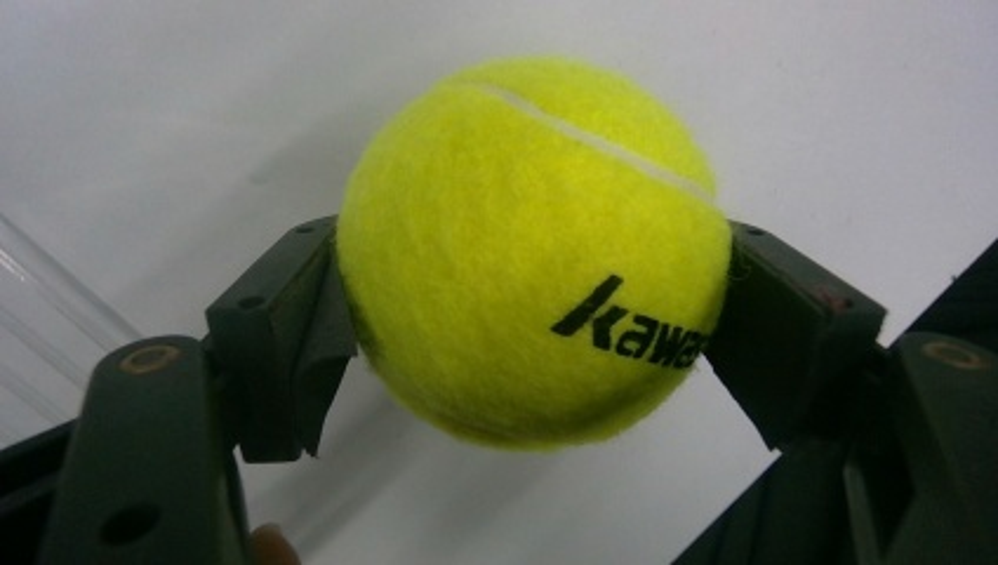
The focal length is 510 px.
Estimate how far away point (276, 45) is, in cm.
12.5
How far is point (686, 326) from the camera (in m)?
0.066
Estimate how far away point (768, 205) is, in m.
0.158
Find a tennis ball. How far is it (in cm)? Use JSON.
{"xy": [535, 234], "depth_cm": 5.8}
